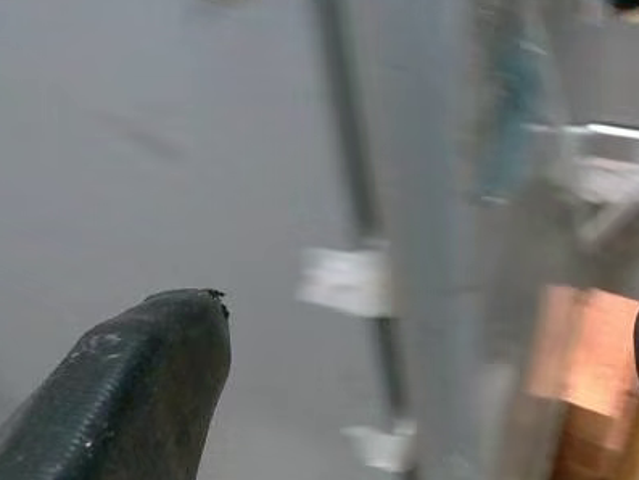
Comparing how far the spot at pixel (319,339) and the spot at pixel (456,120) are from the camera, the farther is the spot at pixel (319,339).
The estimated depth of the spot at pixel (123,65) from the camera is 26.3 cm.
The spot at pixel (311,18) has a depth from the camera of 21.1 cm.
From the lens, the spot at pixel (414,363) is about 29.9 cm away.
